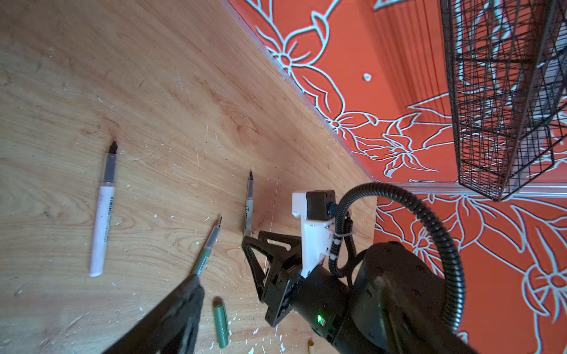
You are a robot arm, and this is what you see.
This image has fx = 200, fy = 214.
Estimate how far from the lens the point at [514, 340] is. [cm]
53.4 centimetres

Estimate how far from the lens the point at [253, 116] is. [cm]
35.1 centimetres

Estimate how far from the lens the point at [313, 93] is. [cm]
49.1 centimetres

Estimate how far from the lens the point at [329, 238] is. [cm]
23.5 centimetres

